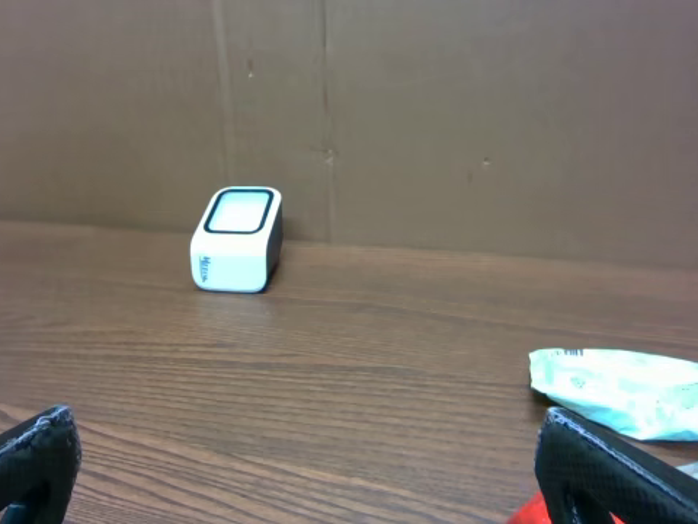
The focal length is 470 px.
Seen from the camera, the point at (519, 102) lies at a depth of 0.548 m.
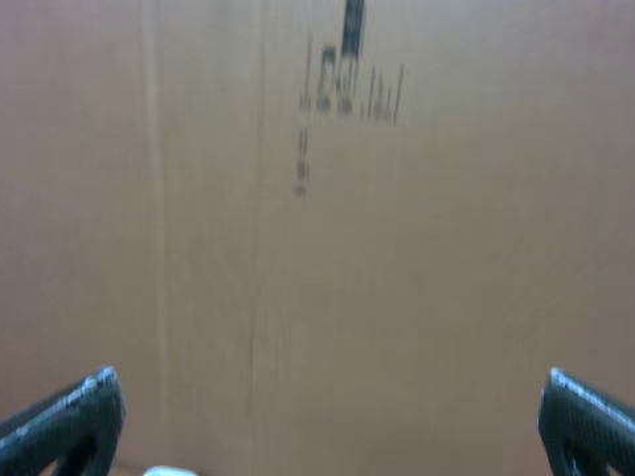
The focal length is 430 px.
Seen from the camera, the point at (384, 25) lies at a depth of 0.446 m.
